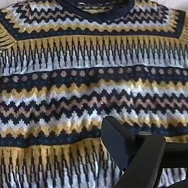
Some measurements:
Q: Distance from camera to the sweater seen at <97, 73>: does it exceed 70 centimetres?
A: No
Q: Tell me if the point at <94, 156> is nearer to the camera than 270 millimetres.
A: No
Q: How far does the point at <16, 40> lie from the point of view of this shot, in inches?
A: 18.1 inches
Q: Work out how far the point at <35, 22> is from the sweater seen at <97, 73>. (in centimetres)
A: 17.1 centimetres
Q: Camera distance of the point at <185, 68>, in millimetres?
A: 476 millimetres
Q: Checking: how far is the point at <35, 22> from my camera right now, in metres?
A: 0.490 metres
